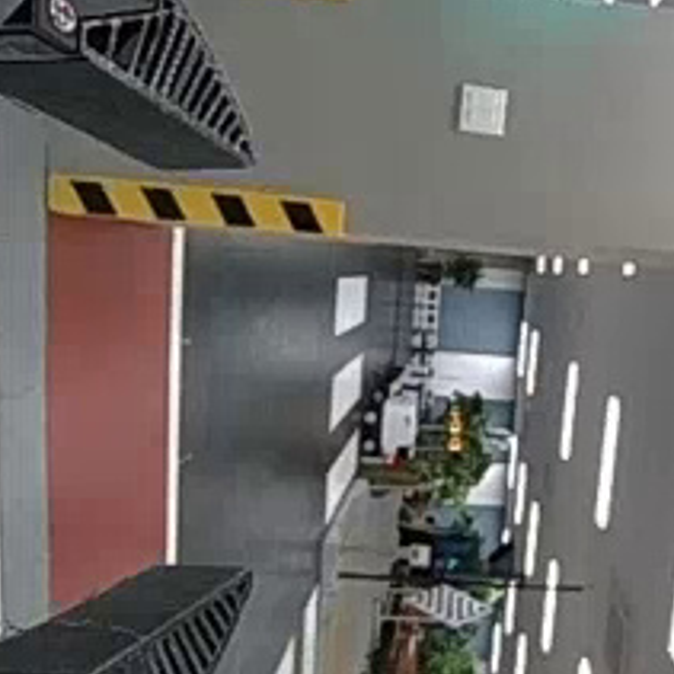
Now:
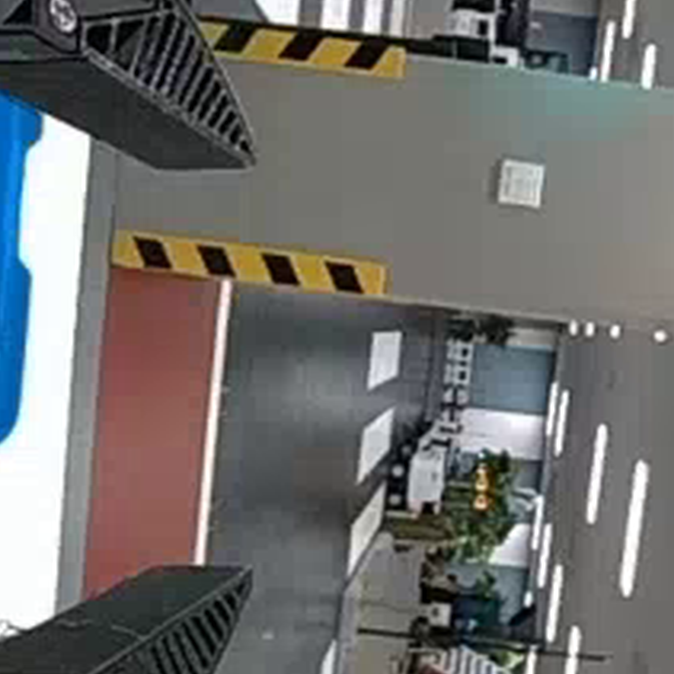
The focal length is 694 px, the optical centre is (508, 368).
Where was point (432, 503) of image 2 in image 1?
[407, 447]
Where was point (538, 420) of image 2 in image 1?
[508, 360]
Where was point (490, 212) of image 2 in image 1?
[450, 141]
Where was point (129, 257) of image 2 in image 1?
[68, 203]
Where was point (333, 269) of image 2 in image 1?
[289, 209]
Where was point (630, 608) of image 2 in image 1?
[607, 540]
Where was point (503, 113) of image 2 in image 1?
[461, 34]
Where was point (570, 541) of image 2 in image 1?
[545, 478]
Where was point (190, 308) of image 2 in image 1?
[140, 257]
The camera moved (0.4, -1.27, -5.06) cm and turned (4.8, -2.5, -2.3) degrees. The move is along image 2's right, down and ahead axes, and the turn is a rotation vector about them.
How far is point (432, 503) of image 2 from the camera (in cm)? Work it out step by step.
In image 1: (407, 447)
Lens distortion: small
Corrected for the turn = (407, 447) rotated by (-4.8, 2.5, 2.3) degrees = (432, 502)
Shift in y = 502 - 503 = -1 px, too small to triangulate
Depth by eye ≈ 901.3 cm
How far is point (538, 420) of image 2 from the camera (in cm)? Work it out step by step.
In image 1: (508, 360)
Lens distortion: small
Corrected for the turn = (508, 360) rotated by (-4.8, 2.5, 2.3) degrees = (538, 419)
Shift in y = 419 - 420 = -1 px, too small to triangulate
Depth by eye ≈ 1183.1 cm
